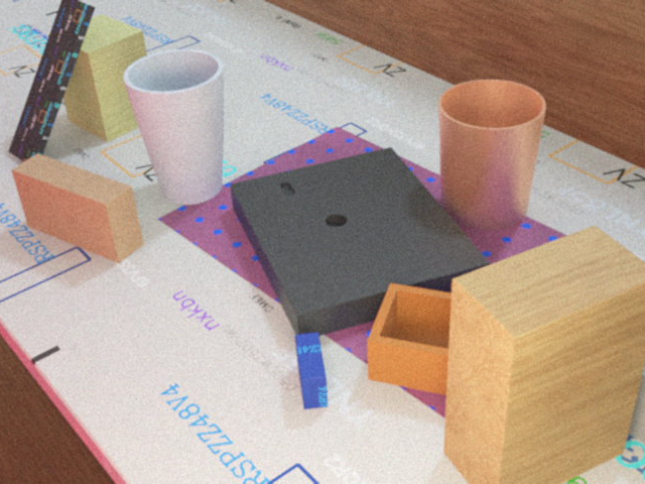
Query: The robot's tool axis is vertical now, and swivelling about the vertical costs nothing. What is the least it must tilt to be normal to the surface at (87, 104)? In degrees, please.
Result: 90 deg.
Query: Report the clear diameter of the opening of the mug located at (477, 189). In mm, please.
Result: 92 millimetres.
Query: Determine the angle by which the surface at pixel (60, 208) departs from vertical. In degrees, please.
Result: 0 deg.
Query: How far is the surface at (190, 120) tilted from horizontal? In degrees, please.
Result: 84 deg.
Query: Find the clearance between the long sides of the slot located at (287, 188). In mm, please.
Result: 10 millimetres.
